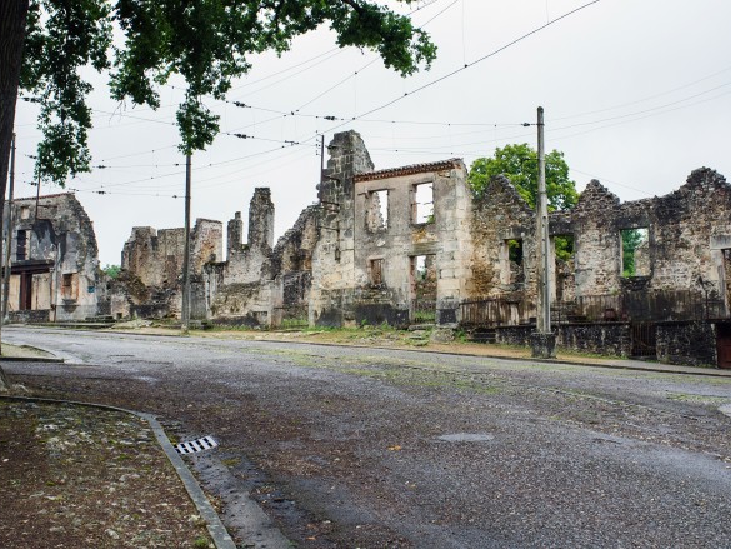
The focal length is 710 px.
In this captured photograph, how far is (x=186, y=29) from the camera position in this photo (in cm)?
1324

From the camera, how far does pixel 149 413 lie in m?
9.32

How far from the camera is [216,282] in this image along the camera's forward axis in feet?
151

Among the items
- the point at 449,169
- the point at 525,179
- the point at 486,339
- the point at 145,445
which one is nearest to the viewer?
the point at 145,445

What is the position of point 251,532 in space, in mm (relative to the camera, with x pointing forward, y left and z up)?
(4880, 778, -1765)

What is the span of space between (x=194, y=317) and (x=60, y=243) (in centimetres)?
1232

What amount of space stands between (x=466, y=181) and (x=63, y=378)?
24.2 metres

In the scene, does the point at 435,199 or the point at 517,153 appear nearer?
the point at 435,199

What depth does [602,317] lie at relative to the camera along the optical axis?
88.4 feet

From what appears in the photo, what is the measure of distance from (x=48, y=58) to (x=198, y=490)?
33.8 ft

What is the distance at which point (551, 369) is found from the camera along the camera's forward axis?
55.3 ft

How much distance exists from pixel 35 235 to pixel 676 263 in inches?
1713

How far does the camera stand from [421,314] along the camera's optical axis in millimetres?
32276

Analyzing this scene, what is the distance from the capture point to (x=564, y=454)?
6.98 metres

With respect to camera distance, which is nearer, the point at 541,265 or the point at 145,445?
the point at 145,445

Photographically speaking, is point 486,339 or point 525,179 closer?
point 486,339

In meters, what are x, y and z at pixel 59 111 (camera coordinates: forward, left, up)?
(13.41, 5.71, 3.04)

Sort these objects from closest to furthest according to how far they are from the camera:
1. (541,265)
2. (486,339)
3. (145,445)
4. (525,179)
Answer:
(145,445)
(541,265)
(486,339)
(525,179)

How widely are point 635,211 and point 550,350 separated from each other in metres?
10.0

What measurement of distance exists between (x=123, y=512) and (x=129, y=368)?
35.8ft

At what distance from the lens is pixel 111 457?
6557 millimetres

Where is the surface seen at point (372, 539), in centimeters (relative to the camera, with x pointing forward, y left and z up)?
(464, -5, -174)

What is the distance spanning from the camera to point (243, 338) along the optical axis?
29794 millimetres
